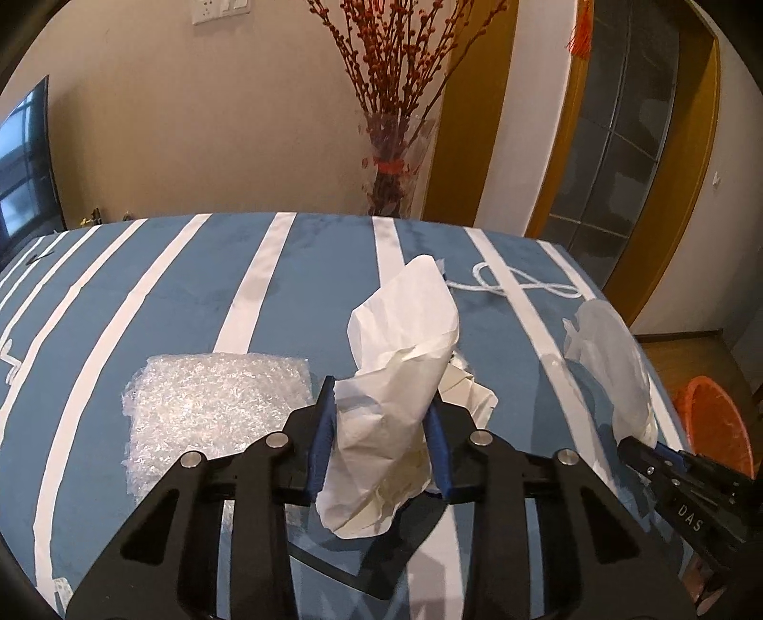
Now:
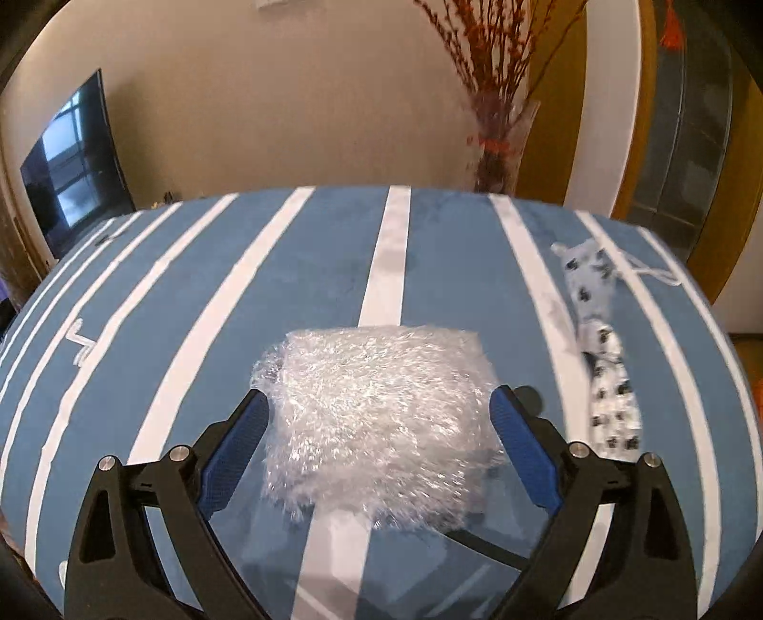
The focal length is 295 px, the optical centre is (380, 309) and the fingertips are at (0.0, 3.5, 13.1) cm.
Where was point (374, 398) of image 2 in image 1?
[196, 416]
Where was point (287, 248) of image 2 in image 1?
[173, 276]
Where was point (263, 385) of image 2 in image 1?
[129, 403]
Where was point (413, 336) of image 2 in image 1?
[235, 363]
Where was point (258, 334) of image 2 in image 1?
[137, 358]
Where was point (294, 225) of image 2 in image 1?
[184, 253]
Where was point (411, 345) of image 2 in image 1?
[230, 371]
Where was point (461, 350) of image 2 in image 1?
[273, 377]
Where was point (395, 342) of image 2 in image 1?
[218, 369]
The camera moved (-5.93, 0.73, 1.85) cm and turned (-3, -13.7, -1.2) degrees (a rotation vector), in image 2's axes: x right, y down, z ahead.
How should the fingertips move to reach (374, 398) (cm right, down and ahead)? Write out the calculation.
Match in image 1: (196, 416)
Lens distortion: too large to triangulate
Depth: about 12.0 cm
Right of the camera = (x - centre x) * depth / focal length = (374 - 380) * 12.0 / 295 = -0.2 cm
Down from the camera = (y - centre y) * depth / focal length = (398 - 309) * 12.0 / 295 = 3.6 cm
From the fingertips = (right, down, depth) - fingertips = (-0.2, 3.6, 12.0) - (0.0, 3.5, 13.1) = (-0.2, 0.1, -1.1) cm
Between the fingers? yes
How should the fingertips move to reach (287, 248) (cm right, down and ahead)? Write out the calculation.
Match in image 1: (173, 276)
Lens distortion: too large to triangulate
Depth: about 26.8 cm
Right of the camera: about -8.8 cm
Down from the camera: about -5.9 cm
From the fingertips = (right, down, depth) - fingertips = (-8.8, -5.9, 26.8) - (0.0, 3.5, 13.1) = (-8.8, -9.4, 13.7) cm
Between the fingers? no
